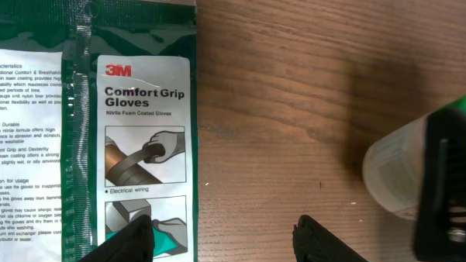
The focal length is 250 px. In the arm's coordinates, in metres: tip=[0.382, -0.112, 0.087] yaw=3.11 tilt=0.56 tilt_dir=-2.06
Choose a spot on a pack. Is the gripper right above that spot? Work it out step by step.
Pack: at (86, 74)
Spot straight below the gripper: (190, 193)
Gap right in the image ≈ -0.067 m
Gap up in the image ≈ 0.078 m
Image right, in the arm's axes = (cos(yaw), sin(yaw)) = (cos(3.11), sin(3.11)) = (-1.000, 0.032)
Image up, in the arm's axes = (-sin(yaw), cos(yaw)) = (-0.032, -1.000)
Move = gap right * image right + gap up * image up = -0.067 * (-1.000, 0.032) + 0.078 * (-0.032, -1.000) = (0.065, -0.080) m
Target = tip + move = (0.382, -0.112) + (0.065, -0.080) = (0.447, -0.192) m
Distance to move = sqrt(0.065^2 + (-0.080)^2) = 0.103 m
Lined up (within 0.02 m)? 0.103 >= 0.02, so no
